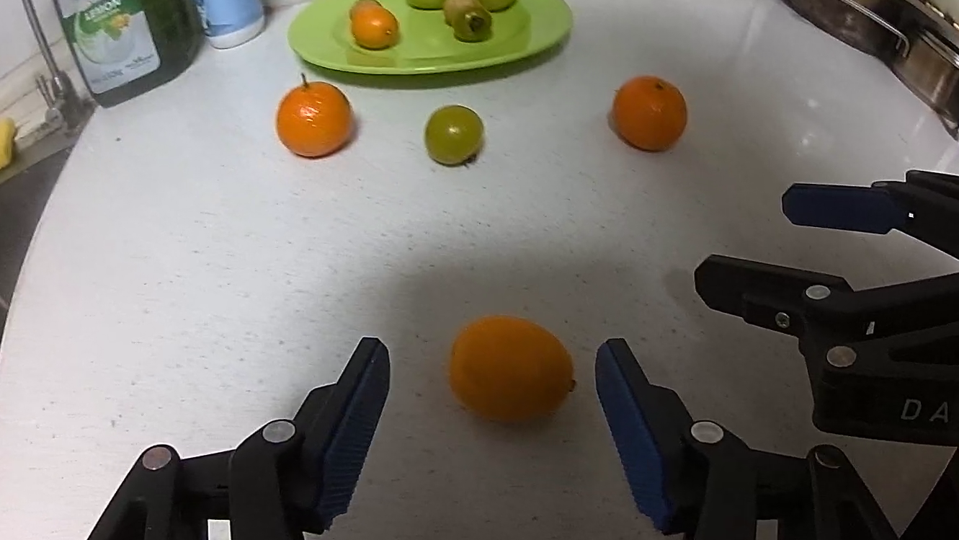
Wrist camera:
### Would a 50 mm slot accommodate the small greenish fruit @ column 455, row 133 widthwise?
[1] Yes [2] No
[1] Yes

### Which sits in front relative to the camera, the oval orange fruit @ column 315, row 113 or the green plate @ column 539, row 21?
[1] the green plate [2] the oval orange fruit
[2] the oval orange fruit

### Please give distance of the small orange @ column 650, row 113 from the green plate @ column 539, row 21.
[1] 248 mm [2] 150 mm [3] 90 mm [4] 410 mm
[2] 150 mm

